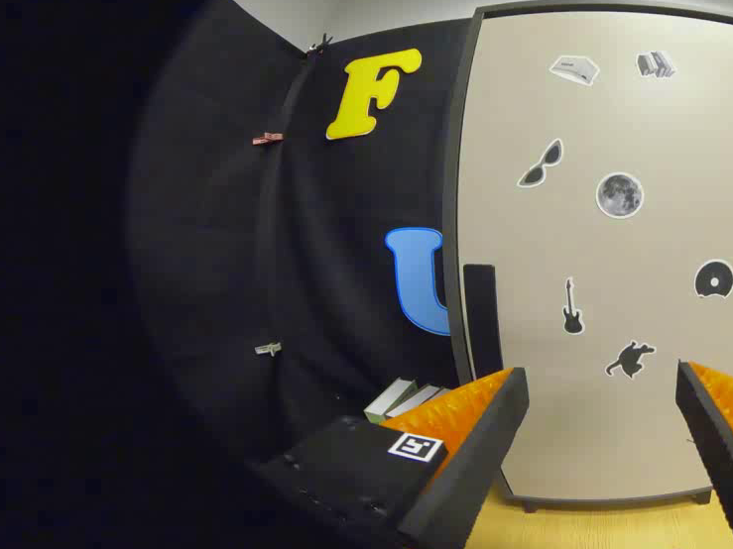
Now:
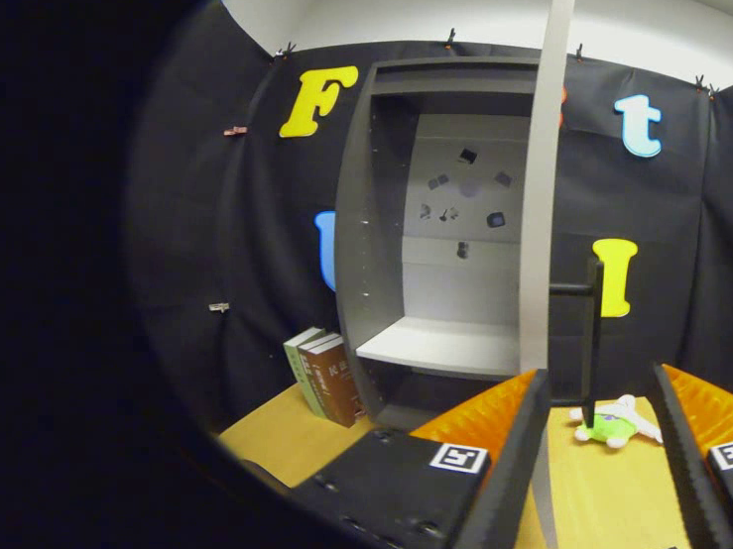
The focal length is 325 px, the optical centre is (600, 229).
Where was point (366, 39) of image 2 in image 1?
[424, 20]
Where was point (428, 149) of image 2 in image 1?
hidden
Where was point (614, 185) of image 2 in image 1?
out of view
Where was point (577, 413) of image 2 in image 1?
hidden
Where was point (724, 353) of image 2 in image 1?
out of view
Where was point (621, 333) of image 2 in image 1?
out of view
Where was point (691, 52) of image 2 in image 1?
out of view
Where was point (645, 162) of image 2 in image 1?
out of view
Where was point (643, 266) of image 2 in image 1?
out of view
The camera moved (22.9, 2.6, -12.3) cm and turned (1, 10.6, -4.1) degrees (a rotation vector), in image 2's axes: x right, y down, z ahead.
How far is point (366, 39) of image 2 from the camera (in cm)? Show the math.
Match in image 1: (424, 20)
Lens distortion: too large to triangulate
Depth by eye ≈ 75.4 cm
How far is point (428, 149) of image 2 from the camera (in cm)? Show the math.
Match in image 1: hidden, so can't triangulate
Depth by eye ≈ 71.9 cm
